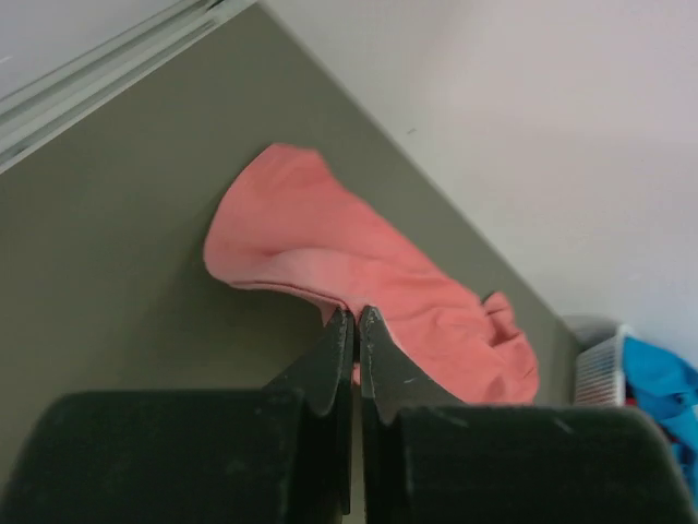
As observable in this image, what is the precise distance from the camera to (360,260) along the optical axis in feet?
1.823

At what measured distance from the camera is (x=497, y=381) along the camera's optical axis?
0.634 m

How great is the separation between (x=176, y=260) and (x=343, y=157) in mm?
293

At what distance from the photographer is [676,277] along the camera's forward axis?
680 mm

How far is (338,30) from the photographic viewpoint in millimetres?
606

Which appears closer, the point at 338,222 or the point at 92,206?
the point at 92,206

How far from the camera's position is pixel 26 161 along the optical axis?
37.2cm

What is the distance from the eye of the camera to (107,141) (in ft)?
1.378

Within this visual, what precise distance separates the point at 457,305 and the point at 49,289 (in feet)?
1.663

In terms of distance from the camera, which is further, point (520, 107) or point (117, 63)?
point (520, 107)

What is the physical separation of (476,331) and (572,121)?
0.325 m

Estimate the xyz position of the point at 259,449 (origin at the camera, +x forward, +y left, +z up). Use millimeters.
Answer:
(32, 7, -14)

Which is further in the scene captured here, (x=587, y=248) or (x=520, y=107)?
(x=587, y=248)

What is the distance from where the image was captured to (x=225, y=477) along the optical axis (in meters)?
0.030

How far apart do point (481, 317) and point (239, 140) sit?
0.441 metres

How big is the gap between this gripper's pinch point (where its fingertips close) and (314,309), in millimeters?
364

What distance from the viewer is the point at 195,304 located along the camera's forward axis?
42.1cm

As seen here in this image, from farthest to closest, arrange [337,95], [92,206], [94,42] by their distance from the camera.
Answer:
1. [337,95]
2. [94,42]
3. [92,206]

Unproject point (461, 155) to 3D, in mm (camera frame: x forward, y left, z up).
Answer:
(676, -170, 170)

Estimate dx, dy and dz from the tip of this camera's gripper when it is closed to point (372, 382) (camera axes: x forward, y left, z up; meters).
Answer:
(-0.065, -0.003, -0.004)

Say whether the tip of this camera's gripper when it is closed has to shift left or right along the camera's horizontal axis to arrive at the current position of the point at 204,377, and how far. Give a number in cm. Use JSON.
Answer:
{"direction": "left", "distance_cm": 14.4}

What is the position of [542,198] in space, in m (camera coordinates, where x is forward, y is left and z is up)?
(0.673, -0.298, 0.102)

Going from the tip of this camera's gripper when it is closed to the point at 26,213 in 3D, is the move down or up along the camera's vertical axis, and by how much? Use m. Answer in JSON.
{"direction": "up", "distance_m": 0.061}

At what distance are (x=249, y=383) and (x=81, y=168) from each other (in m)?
0.261

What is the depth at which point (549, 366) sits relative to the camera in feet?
2.518

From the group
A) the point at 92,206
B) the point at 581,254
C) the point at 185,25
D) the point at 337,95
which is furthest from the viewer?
the point at 581,254

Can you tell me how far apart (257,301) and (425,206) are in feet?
1.149
